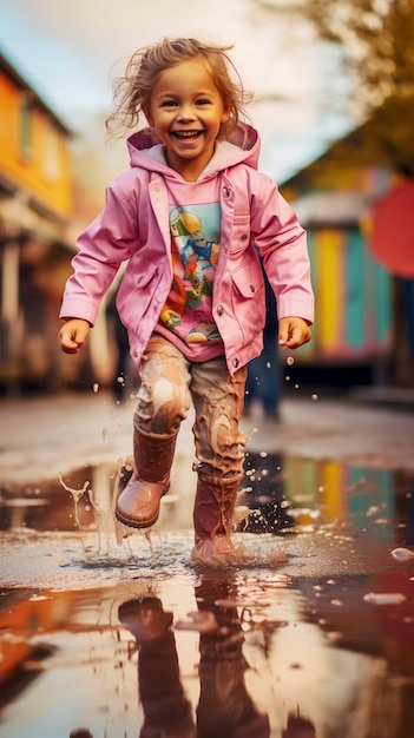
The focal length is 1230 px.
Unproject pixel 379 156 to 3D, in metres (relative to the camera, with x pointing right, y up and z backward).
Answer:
(2.89, 3.57, -20.61)

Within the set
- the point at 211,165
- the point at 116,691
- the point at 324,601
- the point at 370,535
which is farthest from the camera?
the point at 370,535

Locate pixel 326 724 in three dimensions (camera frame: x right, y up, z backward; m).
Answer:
(0.22, -0.65, -2.25)

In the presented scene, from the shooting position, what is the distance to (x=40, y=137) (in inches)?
1267

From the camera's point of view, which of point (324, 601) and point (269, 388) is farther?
point (269, 388)

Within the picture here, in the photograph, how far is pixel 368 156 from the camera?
20.7m

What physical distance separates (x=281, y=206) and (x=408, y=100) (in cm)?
1607

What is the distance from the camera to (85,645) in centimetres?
289

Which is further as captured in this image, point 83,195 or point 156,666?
point 83,195

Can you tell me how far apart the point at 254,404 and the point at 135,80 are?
417 inches

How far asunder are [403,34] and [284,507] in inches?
609

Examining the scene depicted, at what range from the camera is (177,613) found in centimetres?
326

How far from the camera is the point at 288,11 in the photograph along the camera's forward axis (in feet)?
67.6

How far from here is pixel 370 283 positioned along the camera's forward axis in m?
28.9

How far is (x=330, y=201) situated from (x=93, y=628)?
26842 millimetres

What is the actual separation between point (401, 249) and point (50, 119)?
20414mm

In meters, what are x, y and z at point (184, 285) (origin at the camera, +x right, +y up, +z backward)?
(-0.07, 0.27, -4.06)

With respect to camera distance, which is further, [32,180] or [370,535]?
[32,180]

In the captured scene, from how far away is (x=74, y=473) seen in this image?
757 cm

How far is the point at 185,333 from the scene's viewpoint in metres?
4.09

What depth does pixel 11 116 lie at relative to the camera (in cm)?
2875

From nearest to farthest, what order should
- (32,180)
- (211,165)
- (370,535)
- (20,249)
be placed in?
1. (211,165)
2. (370,535)
3. (20,249)
4. (32,180)

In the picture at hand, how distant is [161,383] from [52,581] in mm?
712
